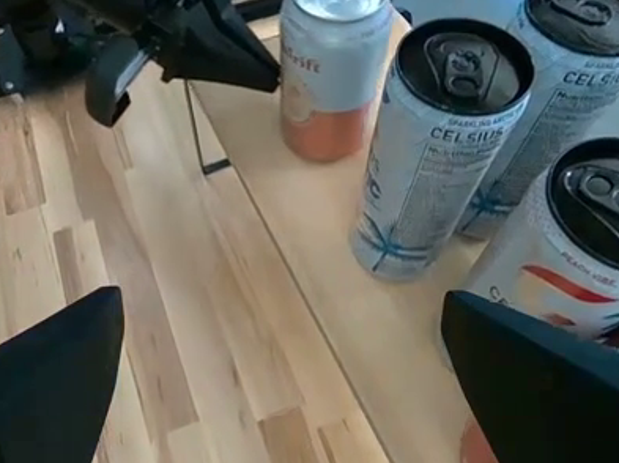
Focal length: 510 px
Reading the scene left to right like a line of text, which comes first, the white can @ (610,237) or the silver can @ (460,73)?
The silver can.
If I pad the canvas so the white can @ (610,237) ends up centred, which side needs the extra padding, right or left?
Right.
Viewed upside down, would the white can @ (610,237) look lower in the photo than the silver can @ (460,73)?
No.
